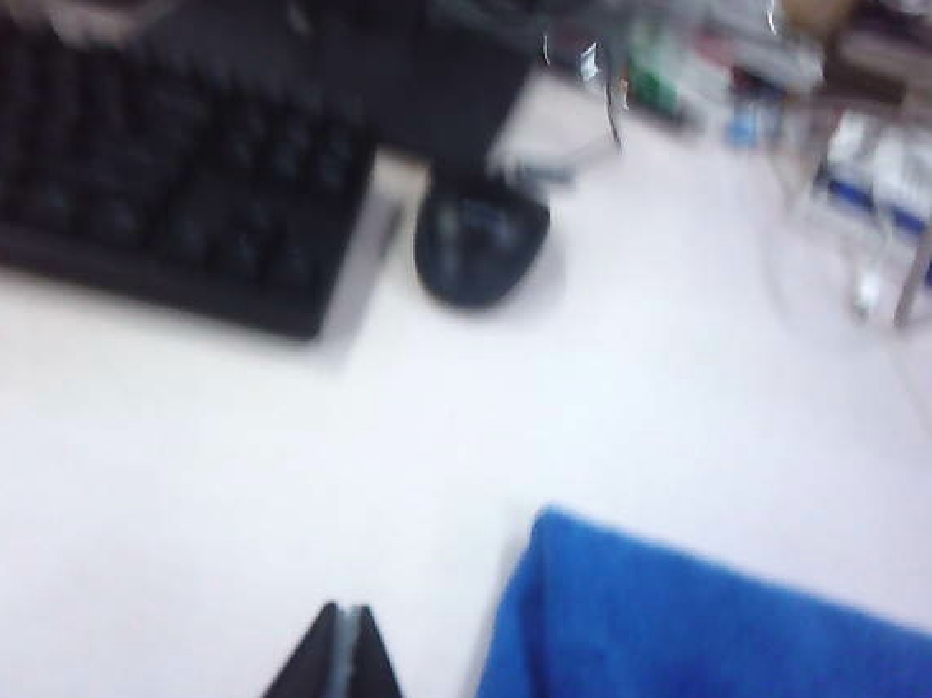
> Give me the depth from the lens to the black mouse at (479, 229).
32.7 centimeters.
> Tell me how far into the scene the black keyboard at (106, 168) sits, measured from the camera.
29.0 centimeters.
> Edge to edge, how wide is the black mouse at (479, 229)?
5.5 centimeters.
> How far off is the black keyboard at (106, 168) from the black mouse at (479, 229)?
15.3 centimeters.
